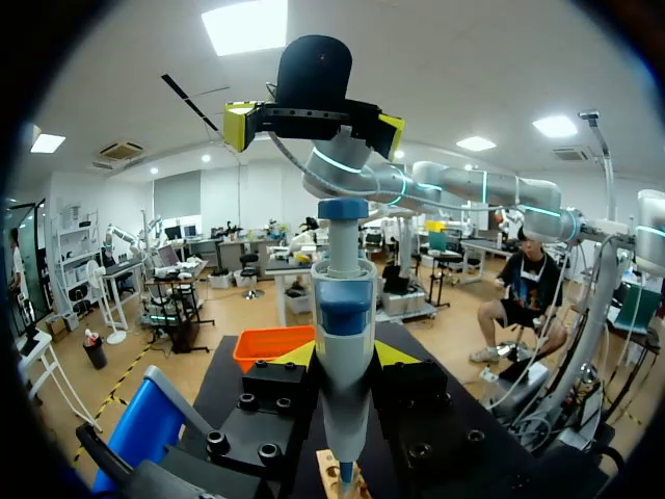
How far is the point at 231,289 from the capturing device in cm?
336.6

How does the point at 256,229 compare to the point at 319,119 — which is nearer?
the point at 319,119

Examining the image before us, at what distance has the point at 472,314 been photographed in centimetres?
239.1

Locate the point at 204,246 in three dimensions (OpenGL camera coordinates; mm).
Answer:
(-3398, 323, -4647)

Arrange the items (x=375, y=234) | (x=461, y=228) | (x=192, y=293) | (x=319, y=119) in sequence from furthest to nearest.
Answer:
1. (x=461, y=228)
2. (x=375, y=234)
3. (x=192, y=293)
4. (x=319, y=119)

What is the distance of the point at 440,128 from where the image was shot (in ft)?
9.78

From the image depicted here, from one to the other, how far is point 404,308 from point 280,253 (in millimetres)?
1447

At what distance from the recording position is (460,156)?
415.9cm

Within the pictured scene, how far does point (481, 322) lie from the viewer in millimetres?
1505

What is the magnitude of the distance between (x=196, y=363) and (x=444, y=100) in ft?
12.95

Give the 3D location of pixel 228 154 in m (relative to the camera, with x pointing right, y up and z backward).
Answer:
(-2.356, 2.172, -3.716)

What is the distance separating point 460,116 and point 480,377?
10.772ft

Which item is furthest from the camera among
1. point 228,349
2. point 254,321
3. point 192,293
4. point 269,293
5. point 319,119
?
point 269,293

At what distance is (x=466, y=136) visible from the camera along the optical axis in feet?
10.23

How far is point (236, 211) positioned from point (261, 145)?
1989 millimetres

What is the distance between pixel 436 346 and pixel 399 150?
3.99 meters

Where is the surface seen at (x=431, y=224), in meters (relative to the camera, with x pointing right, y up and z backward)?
(2.085, 0.845, -4.848)

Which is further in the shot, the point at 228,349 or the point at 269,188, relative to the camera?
the point at 269,188

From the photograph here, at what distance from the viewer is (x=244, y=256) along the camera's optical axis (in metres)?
3.22

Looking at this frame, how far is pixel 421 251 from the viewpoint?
2.68 m

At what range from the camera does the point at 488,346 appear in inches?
58.38

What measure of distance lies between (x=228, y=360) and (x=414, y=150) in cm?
482.1

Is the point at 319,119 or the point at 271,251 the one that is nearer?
the point at 319,119
